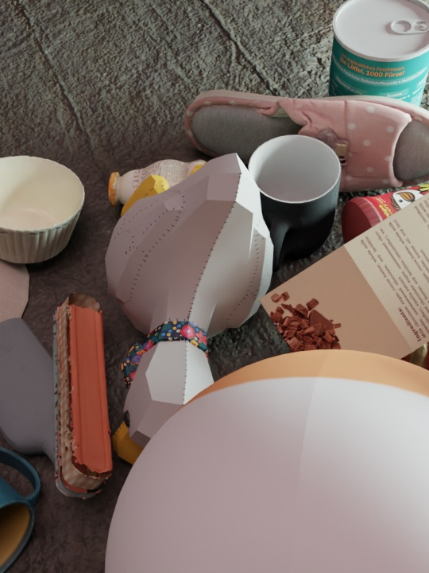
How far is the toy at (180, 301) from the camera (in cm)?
60.7
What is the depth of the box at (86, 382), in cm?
59.9
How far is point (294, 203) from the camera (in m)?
0.648
